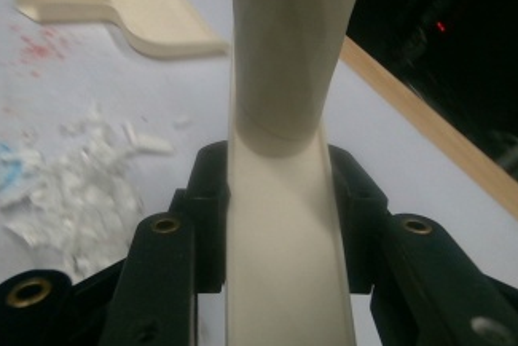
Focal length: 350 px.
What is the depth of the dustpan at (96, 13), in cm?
36.2
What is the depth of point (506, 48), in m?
1.416
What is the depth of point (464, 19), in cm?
156.8
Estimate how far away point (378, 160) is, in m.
0.329
